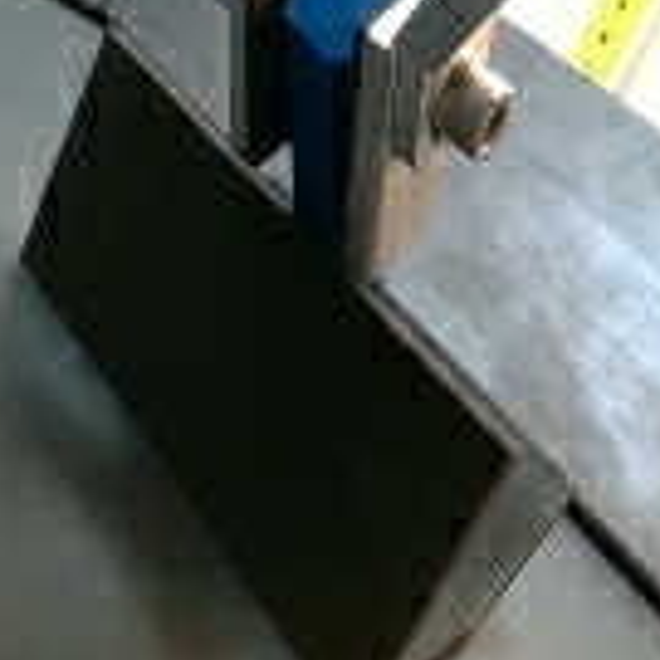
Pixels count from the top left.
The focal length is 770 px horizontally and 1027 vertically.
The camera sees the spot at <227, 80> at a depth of 18.9 inches.
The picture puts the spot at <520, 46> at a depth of 19.4 inches.
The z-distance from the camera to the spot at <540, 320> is 15.5 inches.
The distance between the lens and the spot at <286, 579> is 5.7 inches.
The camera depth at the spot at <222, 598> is 5.5 inches.
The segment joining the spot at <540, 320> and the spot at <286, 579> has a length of 10.9 inches.
